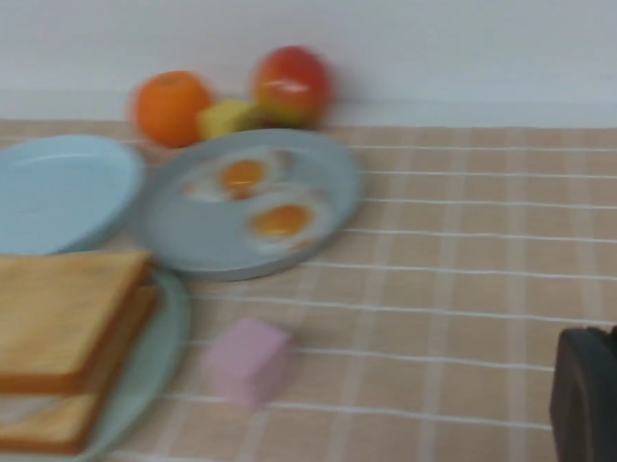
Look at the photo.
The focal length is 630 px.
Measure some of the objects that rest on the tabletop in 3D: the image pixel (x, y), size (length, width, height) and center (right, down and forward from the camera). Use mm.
pink cube: [249, 365], [40, 35, 36], [-32, 82, 373] mm

